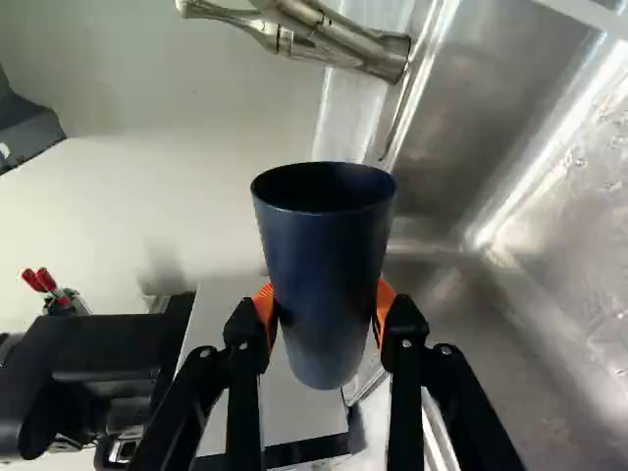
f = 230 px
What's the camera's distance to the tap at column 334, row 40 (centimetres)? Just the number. 24.2
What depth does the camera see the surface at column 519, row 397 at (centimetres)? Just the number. 25.3
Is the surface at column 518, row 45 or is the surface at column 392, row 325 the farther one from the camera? surface at column 518, row 45
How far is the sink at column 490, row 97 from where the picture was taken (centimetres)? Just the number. 29.4
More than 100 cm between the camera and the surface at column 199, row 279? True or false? false
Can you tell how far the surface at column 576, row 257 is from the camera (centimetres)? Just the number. 29.0
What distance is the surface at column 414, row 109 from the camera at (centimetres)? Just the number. 30.5
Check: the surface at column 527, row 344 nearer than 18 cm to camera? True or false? false
